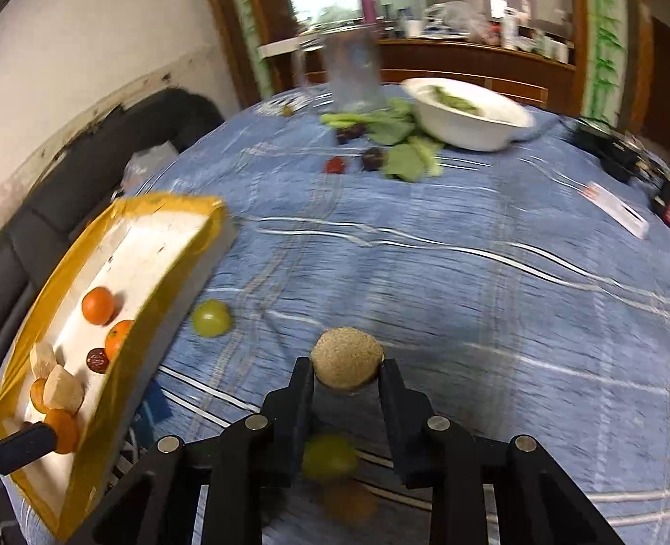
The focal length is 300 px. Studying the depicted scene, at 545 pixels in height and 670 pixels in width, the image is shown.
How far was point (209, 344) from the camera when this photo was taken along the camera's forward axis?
17.2 centimetres

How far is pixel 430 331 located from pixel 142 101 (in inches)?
54.09

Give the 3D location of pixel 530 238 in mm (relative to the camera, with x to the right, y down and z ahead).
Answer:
(145, -28, 184)

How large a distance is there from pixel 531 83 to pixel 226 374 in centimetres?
107.7

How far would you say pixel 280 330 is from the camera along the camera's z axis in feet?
0.558

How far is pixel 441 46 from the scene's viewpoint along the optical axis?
68.8cm

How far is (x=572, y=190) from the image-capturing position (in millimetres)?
219

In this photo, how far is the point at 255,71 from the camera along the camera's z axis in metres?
1.229

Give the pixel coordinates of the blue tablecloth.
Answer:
(491, 256)

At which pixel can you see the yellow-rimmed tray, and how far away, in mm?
(171, 303), 172 mm

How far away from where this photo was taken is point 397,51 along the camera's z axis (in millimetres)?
771

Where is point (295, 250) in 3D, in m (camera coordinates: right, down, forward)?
(-0.029, -0.016, 0.215)

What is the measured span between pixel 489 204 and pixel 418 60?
0.868m

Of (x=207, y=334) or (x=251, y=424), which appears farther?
(x=207, y=334)

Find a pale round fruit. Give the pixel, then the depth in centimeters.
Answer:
(346, 355), 11.5 centimeters

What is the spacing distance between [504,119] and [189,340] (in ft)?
1.268

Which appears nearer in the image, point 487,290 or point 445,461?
point 445,461

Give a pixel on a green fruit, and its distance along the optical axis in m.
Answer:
(211, 317), 0.167 m

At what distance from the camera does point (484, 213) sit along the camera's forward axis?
0.677 feet

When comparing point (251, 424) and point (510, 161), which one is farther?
point (510, 161)

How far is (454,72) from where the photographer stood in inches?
29.17
